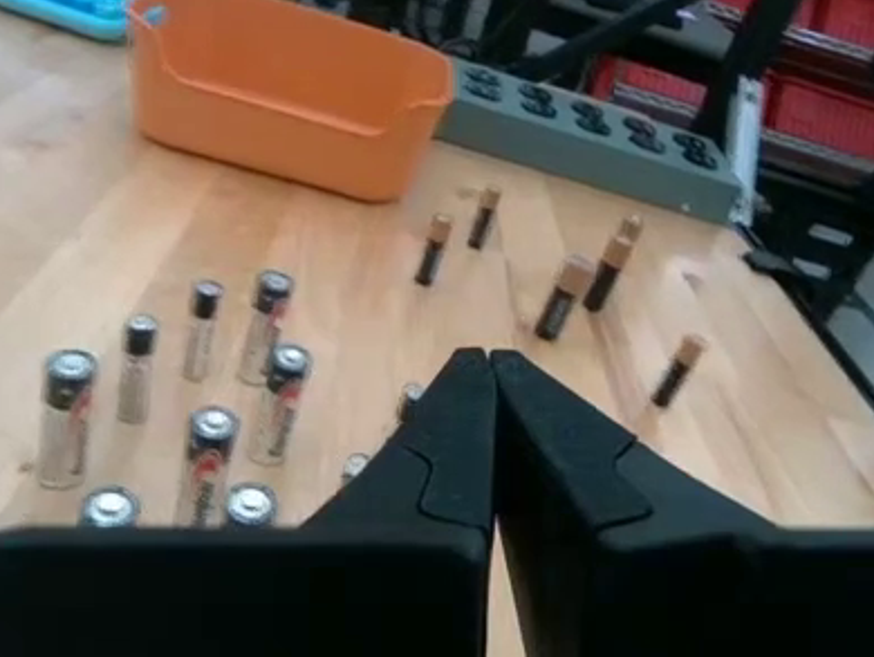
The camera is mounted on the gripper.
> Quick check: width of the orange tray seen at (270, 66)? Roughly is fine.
18 cm
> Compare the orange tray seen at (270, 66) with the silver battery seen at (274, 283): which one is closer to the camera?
The silver battery
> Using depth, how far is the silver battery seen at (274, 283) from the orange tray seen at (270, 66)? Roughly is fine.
31 cm
